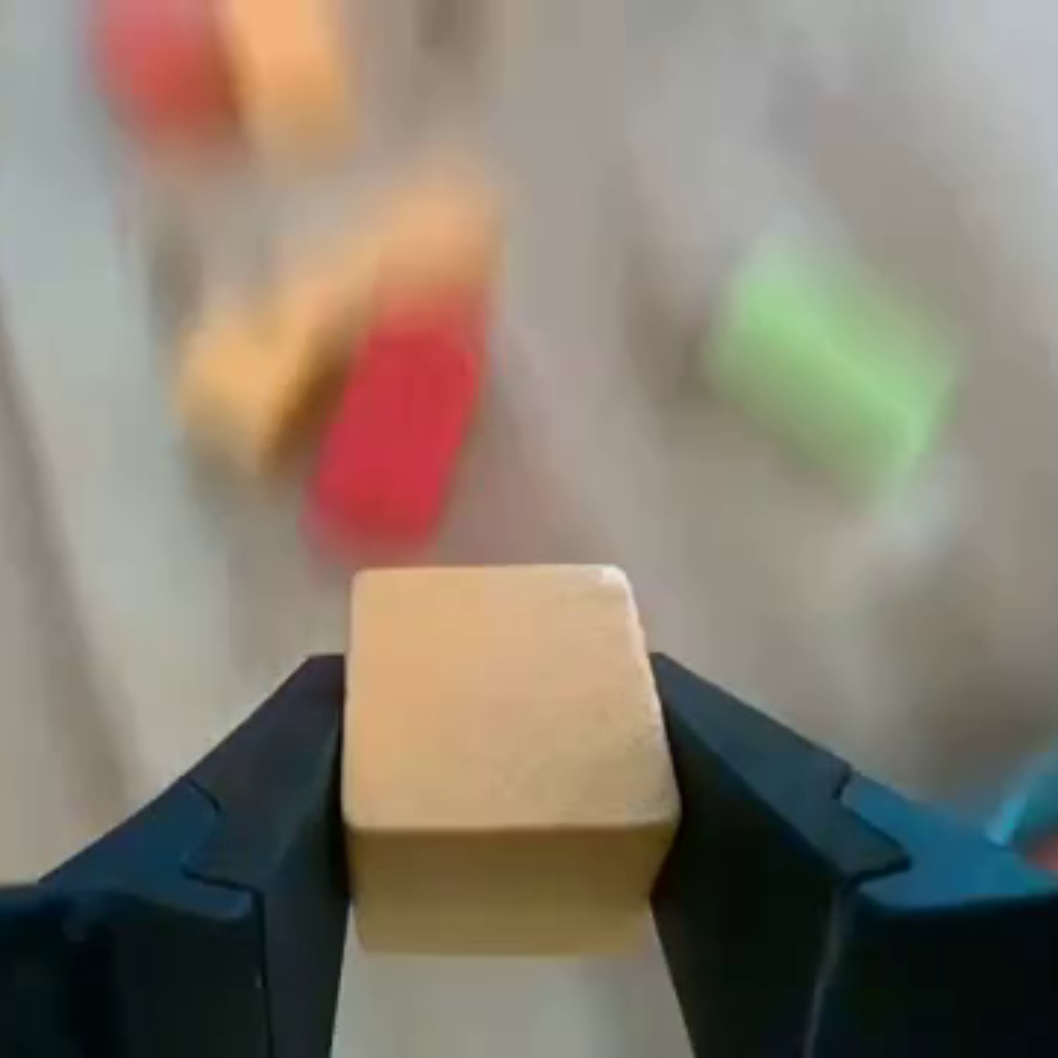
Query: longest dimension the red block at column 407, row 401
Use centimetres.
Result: Around 6.8 cm long.
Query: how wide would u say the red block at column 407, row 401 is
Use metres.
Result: 0.031 m or so.
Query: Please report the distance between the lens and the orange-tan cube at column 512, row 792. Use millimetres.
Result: Close to 82 mm.
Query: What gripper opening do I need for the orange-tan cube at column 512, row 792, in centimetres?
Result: Roughly 2.9 cm.
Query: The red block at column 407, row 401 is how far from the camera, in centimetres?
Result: I'd estimate 22.9 cm.
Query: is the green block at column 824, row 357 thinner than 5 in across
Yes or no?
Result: yes
